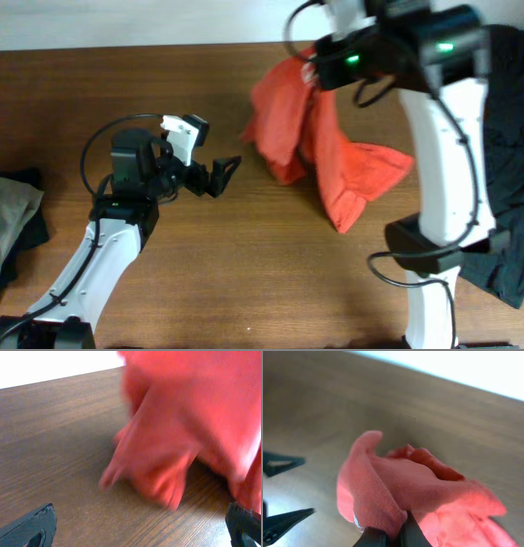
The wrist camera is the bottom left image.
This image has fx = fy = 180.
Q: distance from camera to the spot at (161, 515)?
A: 27.3 centimetres
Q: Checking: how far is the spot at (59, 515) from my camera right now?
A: 24.9 centimetres
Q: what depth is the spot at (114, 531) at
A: 24.8 centimetres
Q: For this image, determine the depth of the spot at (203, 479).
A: 33.1 centimetres
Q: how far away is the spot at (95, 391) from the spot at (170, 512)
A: 32.3 centimetres
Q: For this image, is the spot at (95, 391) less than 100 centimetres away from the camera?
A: Yes
